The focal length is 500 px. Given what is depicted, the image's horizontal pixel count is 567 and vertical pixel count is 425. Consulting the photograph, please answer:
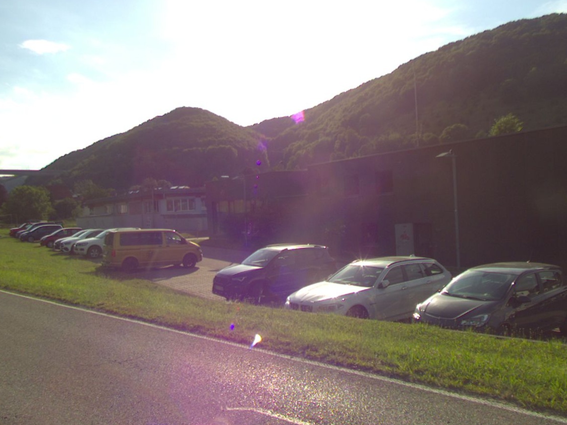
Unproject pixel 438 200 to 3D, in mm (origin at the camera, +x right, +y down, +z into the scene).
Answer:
(7347, -535, 24618)

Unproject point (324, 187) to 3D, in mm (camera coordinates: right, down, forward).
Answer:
(2592, -1596, 32908)

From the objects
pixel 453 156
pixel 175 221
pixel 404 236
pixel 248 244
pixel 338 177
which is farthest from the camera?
pixel 175 221

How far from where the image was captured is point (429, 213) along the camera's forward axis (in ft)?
82.3

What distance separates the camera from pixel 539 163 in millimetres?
20742

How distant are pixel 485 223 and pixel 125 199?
53558 mm

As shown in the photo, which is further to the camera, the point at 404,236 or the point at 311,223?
the point at 311,223

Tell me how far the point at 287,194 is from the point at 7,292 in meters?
27.3

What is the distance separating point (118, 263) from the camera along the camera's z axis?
22.4m

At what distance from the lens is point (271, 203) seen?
3379 cm

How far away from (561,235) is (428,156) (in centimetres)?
689

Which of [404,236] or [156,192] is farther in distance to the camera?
[156,192]

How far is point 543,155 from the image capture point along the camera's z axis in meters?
20.7

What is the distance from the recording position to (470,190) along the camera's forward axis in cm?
2322

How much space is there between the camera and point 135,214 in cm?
6693

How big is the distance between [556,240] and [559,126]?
4263 millimetres

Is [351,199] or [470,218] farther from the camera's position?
[351,199]

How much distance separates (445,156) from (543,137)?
150 inches

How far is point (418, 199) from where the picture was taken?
25.6 metres

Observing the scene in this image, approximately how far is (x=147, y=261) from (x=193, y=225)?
3152 cm

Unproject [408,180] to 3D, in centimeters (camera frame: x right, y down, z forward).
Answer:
(628, -160, 2596)

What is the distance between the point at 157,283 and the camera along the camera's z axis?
20.1 m

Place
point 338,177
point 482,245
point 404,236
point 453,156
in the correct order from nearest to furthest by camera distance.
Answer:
point 453,156 < point 482,245 < point 404,236 < point 338,177
